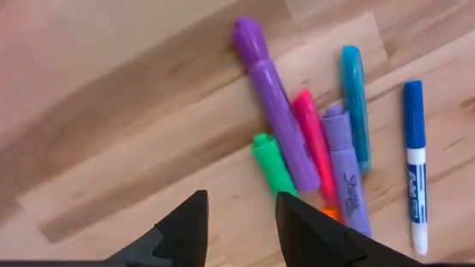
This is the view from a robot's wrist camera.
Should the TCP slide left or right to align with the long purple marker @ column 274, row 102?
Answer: right
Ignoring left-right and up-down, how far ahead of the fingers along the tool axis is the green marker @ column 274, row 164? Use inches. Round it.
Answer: 3
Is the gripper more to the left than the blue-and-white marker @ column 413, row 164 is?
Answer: yes
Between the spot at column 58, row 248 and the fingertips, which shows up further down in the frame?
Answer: the spot at column 58, row 248
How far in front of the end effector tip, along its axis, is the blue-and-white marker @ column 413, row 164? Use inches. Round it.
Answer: 4
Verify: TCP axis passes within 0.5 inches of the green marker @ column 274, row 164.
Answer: no
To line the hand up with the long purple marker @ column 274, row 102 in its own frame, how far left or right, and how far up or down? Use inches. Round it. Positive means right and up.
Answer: 1, 1
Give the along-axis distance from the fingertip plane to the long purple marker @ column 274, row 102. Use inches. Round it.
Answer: 3
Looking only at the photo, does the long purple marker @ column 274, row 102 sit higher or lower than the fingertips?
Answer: higher
